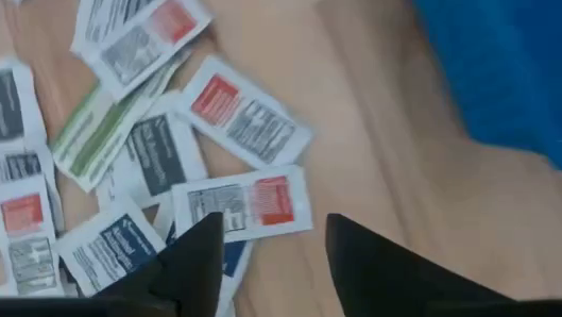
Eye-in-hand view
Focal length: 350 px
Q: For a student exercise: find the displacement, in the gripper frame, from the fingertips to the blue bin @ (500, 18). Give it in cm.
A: The blue bin @ (500, 18) is 6.9 centimetres to the right, 6.1 centimetres up and 1.9 centimetres forward.
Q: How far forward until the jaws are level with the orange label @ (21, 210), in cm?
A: 5.8 centimetres in the pointing direction.
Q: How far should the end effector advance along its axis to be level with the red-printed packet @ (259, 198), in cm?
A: Something like 5.1 centimetres.
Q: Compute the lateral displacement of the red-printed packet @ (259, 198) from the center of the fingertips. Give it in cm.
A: Roughly 0.2 centimetres to the left.
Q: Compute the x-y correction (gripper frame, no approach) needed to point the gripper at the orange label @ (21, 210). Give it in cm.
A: To center the orange label @ (21, 210) on the tool axis, the gripper moves 12.1 centimetres to the left and 2.5 centimetres down.
